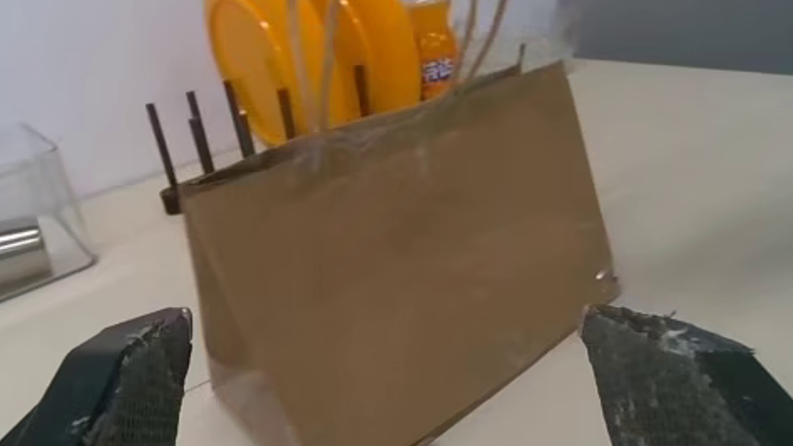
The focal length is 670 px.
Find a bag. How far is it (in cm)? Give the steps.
Position in the image: (390, 264)
Edge pixels: (352, 123), (455, 418)
Apparent size = √((455 − 352)² + (418 − 123)²) = 312 px
True size ≈ 12.5 cm
Distance from the camera = focal length × true size ÷ apparent size = 670 × 12.5 ÷ 312 = 26.8 cm
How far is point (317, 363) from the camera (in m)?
0.241
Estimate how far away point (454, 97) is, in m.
0.271
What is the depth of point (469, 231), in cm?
27.7
